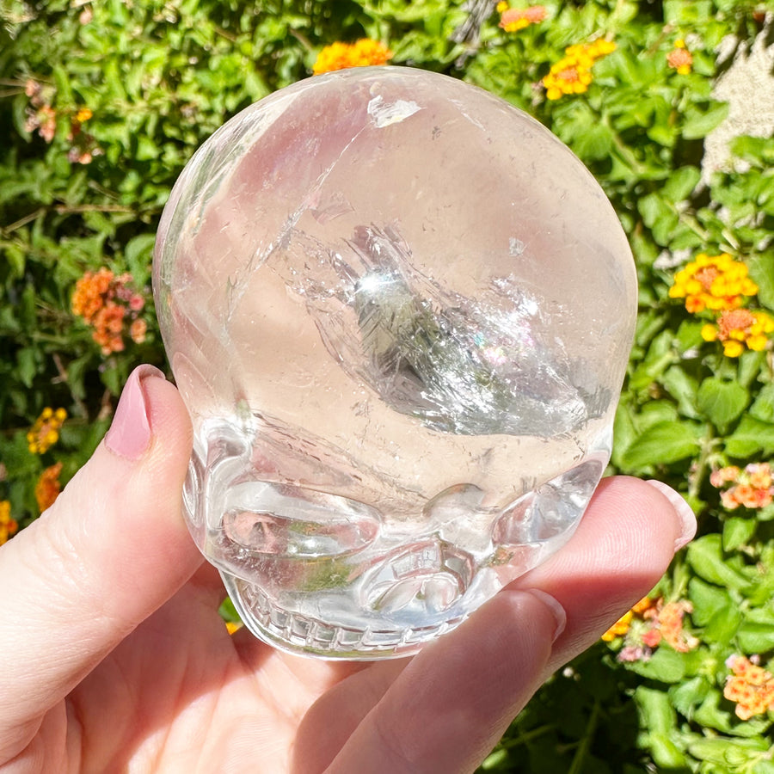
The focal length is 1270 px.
Query: For the spot at column 282, row 35 and the yellow flower located at column 713, row 284, which is farther from the camera?
Options: the yellow flower located at column 713, row 284 | the spot at column 282, row 35
Result: the spot at column 282, row 35
Query: How far is the lantana flower cluster located at column 651, row 629 from me, looking through this camera?
Options: 0.259 m | 0.416 m
Result: 0.416 m
Query: How much distance separates the camera from the spot at column 366, row 167?
Options: 0.037 m | 0.272 m | 0.140 m | 0.072 m
Result: 0.272 m
Query: Range to the spot at column 426, row 563?
Options: 0.616 m | 0.295 m
Result: 0.295 m
Query: Determine whether the spot at column 65, row 517 is positioned at a distance of less than 0.2 m from the camera.
Options: No | Yes
Result: No
Query: How far does the spot at column 282, row 35 sit from the lantana flower cluster located at column 651, row 629?
Options: 0.140 m | 0.280 m | 0.099 m | 0.198 m
Result: 0.280 m
Query: How far apart, point to point, are the yellow flower located at column 713, row 284 and the spot at column 366, row 167?
Options: 0.163 m | 0.108 m
Result: 0.163 m
